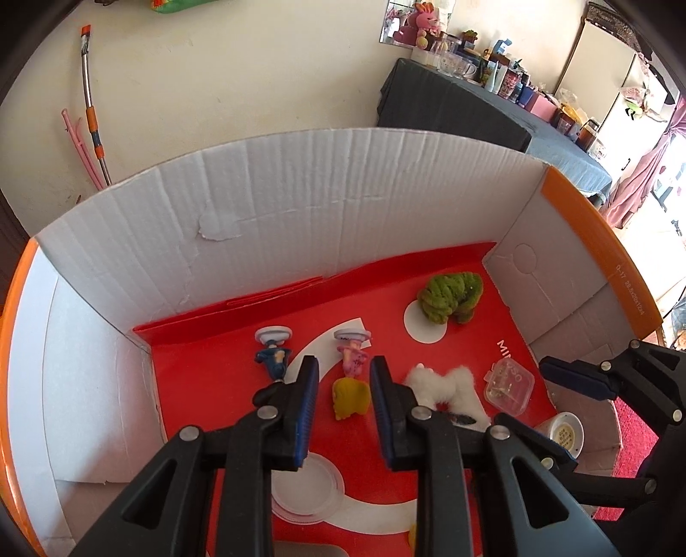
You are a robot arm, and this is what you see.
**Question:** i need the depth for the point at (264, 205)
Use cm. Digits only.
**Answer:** 9.9

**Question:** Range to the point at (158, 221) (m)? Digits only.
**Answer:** 0.081

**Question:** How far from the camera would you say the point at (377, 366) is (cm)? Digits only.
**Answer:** 11.1

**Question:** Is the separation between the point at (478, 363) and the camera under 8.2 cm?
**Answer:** Nope

